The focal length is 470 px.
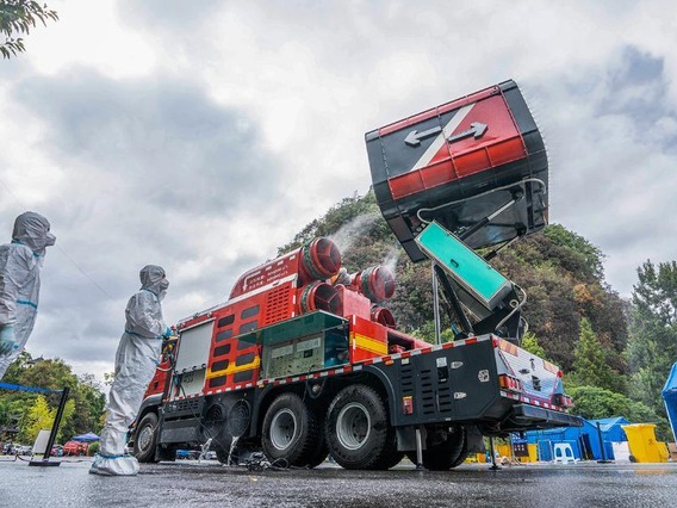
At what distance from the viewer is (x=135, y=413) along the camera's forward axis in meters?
4.52

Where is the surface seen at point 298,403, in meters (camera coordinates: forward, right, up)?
(6.47, -0.54, -2.05)

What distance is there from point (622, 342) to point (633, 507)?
3851 centimetres

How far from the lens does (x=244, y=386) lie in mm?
7491

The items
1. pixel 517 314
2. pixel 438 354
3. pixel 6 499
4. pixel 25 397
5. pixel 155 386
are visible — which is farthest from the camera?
pixel 25 397

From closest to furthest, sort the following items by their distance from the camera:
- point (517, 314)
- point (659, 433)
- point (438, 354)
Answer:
point (438, 354) < point (517, 314) < point (659, 433)

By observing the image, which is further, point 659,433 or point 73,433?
point 73,433

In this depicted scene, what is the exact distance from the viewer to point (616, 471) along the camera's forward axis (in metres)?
5.88

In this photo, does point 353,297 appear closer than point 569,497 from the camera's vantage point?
No

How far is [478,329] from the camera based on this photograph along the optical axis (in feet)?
21.6

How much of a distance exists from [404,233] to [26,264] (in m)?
5.21

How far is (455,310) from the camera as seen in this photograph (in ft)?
22.2

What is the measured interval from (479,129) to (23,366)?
191 feet

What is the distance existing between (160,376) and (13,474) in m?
5.57

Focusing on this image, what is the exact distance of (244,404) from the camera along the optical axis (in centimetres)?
745

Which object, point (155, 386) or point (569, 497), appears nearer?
point (569, 497)

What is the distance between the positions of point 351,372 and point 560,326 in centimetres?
2976

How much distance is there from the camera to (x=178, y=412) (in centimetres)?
853

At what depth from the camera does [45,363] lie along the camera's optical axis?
2001 inches

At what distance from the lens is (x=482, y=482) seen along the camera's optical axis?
11.9 feet

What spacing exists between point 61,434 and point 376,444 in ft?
181

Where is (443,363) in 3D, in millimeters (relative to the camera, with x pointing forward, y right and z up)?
(5238, 1193, -1225)

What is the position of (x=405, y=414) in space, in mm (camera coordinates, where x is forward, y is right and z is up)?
(5312, 773, -1821)
